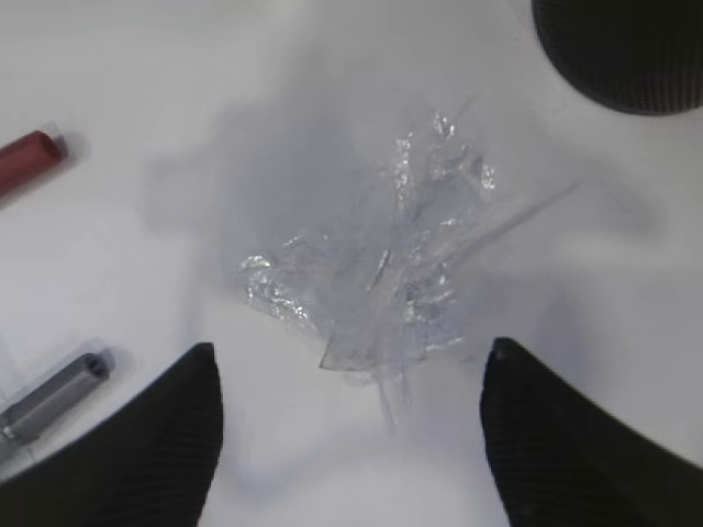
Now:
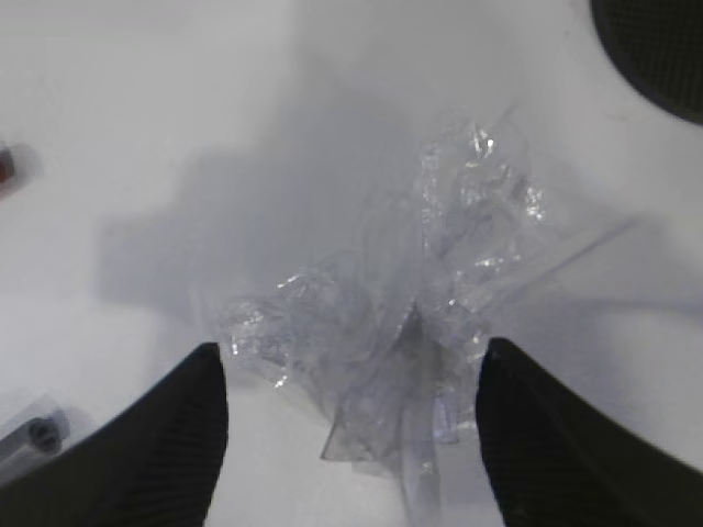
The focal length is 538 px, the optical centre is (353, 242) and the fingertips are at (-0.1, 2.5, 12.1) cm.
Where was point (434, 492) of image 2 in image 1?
[406, 395]
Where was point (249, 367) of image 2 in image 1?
[262, 307]
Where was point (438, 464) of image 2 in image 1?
[409, 375]
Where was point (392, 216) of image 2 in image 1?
[373, 184]
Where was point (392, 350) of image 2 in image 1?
[373, 290]
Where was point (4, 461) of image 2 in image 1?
[64, 387]
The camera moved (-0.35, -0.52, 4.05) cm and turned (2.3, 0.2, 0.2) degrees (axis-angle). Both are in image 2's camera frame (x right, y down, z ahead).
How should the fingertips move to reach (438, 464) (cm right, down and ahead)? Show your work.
Same point in image 1: (409, 375)
Lens distortion: small
Without the rotation = (409, 375) rotated by (-2.3, -0.2, -0.2) degrees = (408, 398)
Parallax in y = 398 - 464 = -66 px
Pixels from centre = 398 - 242 = 156 px
Depth = (focal length * move down - pixels from centre * move ahead) / parallax = (538 * (-0.52) - 156 * 4.05) / (-66) = (-279.76 - 631.8) / (-66) = -911.56 / (-66) = 13.8 cm
Right of the camera = (x - centre x) * depth / focal length = (438 - 353) * 13.8 / 538 = 2.2 cm
Down from the camera = (y - centre y) * depth / focal length = (464 - 242) * 13.8 / 538 = 5.7 cm
From the fingertips = (right, down, depth) - fingertips = (2.2, 5.7, 13.8) - (-0.1, 2.5, 12.1) = (2.3, 3.2, 1.7) cm
If I closed now, would that point be between the fingertips? no
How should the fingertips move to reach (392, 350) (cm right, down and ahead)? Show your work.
Same point in image 1: (373, 290)
Lens distortion: small
Without the rotation = (373, 290) rotated by (-2.3, -0.2, -0.2) degrees = (371, 312)
Parallax in y = 312 - 350 = -38 px
Pixels from centre = 312 - 242 = 70 px
Depth = (focal length * move down - pixels from centre * move ahead) / parallax = (538 * (-0.52) - 70 * 4.05) / (-38) = (-279.76 - 283.5) / (-38) = -563.26 / (-38) = 14.8 cm
Right of the camera = (x - centre x) * depth / focal length = (392 - 353) * 14.8 / 538 = 1.1 cm
Down from the camera = (y - centre y) * depth / focal length = (350 - 242) * 14.8 / 538 = 3.0 cm
From the fingertips = (right, down, depth) - fingertips = (1.1, 3.0, 14.8) - (-0.1, 2.5, 12.1) = (1.2, 0.5, 2.7) cm
If I closed now, would that point be between the fingertips? no
